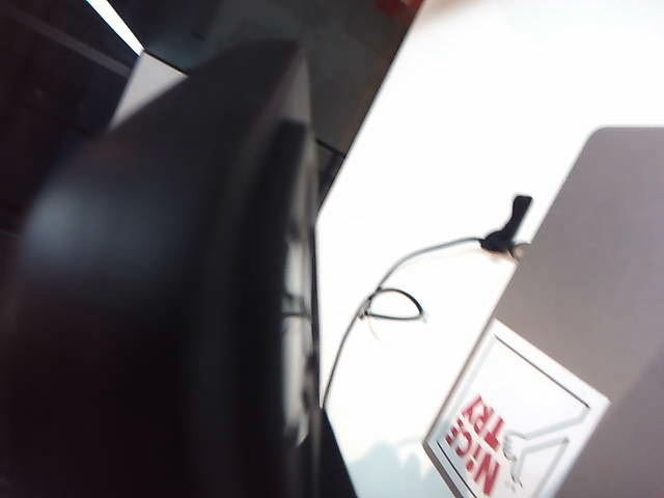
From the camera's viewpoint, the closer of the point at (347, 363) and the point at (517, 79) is the point at (517, 79).
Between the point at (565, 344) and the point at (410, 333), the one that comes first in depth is the point at (565, 344).
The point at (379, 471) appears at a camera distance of 37.2 centimetres.
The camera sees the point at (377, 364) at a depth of 44.2 centimetres.
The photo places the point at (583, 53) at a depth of 35.9 centimetres.
